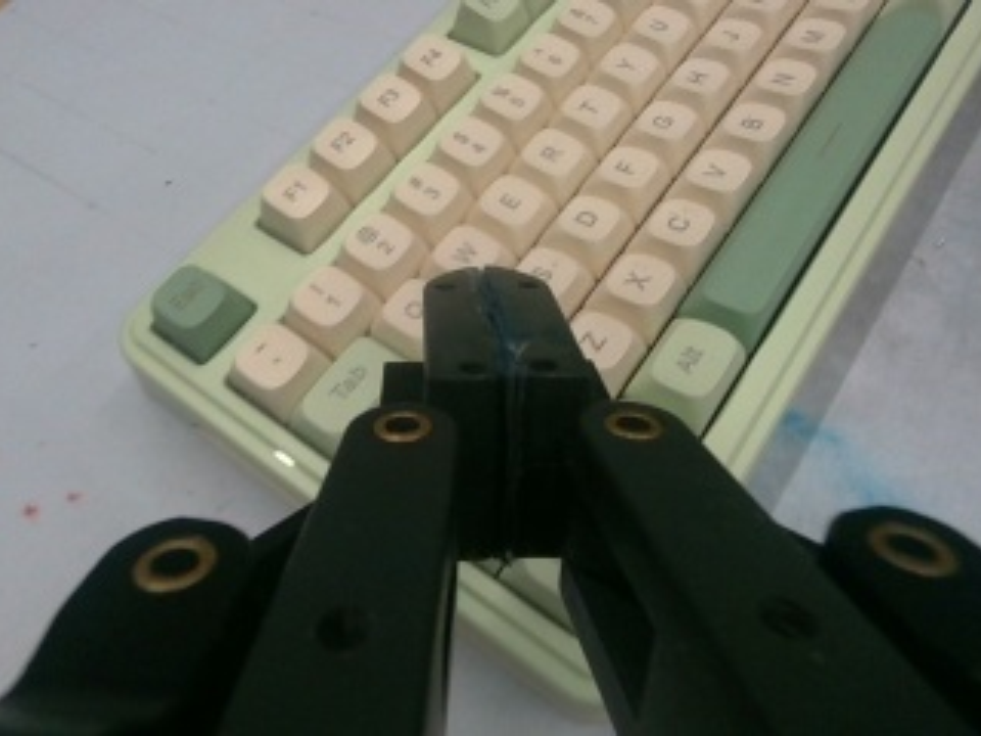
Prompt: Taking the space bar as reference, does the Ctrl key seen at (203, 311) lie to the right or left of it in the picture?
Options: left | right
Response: left

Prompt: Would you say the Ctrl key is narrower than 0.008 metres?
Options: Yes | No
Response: No

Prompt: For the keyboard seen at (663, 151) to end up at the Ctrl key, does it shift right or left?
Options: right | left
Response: left

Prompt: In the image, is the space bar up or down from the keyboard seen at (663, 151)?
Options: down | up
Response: down

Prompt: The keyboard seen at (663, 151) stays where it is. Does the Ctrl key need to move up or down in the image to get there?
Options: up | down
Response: up

